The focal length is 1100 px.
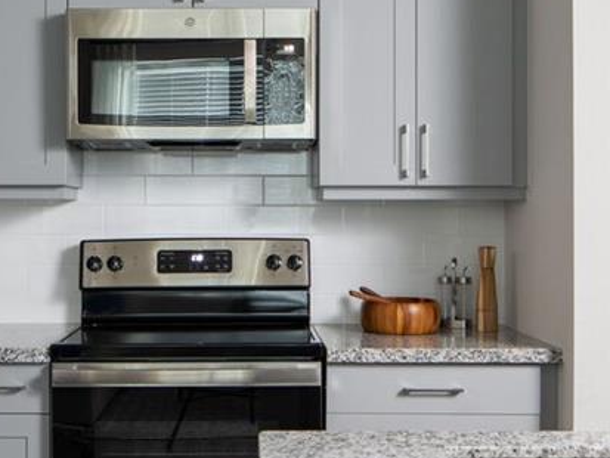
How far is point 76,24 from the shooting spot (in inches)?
125

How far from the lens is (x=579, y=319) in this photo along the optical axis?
10.00ft

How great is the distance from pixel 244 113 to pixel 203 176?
1.50ft

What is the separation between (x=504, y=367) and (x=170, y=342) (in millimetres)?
931

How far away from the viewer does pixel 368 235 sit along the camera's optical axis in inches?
147

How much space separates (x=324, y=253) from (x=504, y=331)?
0.62 metres

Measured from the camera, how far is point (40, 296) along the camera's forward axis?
362 cm

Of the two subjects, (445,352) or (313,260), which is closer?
(445,352)

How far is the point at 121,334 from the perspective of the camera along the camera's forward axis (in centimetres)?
333

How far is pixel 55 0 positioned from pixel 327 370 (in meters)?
1.37

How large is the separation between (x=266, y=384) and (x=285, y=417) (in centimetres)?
11

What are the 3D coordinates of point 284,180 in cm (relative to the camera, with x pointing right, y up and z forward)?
(-7, 16, 367)

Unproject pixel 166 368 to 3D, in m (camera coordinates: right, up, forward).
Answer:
(-0.38, -0.39, 3.04)

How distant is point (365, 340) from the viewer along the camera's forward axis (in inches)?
131

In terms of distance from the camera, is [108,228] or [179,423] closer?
[179,423]

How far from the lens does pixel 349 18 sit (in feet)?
11.1

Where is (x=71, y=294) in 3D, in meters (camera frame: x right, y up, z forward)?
(-0.78, -0.22, 3.63)

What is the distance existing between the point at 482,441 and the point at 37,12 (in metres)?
2.09

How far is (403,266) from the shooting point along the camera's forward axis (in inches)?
148

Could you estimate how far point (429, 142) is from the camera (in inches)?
134

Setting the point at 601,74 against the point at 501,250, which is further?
the point at 501,250
